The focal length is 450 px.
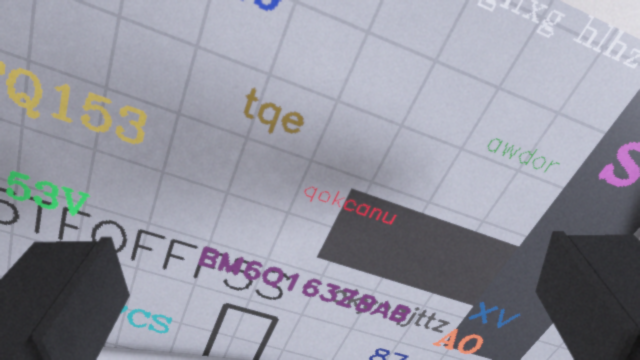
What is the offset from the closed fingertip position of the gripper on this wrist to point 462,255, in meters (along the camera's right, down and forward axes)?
(0.037, 0.004, 0.031)

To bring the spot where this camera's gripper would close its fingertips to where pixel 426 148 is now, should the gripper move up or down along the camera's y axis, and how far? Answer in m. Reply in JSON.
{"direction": "up", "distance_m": 0.024}

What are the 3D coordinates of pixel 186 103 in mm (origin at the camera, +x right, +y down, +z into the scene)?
(-30, -17, 101)

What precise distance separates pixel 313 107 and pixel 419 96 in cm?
2.4

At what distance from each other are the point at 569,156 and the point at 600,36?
0.092ft

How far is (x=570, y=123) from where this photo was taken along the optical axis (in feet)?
0.344

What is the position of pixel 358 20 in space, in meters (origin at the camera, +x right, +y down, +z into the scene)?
(0.008, -0.033, 0.093)

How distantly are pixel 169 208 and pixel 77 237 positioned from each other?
1.05 inches

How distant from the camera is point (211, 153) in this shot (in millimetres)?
107

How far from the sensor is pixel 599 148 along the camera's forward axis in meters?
0.108

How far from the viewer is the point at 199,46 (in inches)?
3.73

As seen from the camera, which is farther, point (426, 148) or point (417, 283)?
point (417, 283)

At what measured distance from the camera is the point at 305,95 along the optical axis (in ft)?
0.329

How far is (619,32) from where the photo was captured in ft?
0.311

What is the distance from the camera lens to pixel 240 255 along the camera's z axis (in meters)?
0.122

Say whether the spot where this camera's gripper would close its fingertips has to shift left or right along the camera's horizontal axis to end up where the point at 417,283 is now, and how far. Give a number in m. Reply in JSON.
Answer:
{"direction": "right", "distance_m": 0.025}

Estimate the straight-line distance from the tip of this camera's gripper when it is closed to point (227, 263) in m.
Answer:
0.042

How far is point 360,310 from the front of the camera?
13.2cm

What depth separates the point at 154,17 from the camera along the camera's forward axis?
0.301ft

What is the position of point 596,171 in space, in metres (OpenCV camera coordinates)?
(0.068, -0.002, 0.111)

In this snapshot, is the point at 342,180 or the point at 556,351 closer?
the point at 342,180

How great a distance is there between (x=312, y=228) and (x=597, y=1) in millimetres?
80

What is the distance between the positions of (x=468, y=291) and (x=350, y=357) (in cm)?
4.2

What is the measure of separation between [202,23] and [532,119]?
76mm
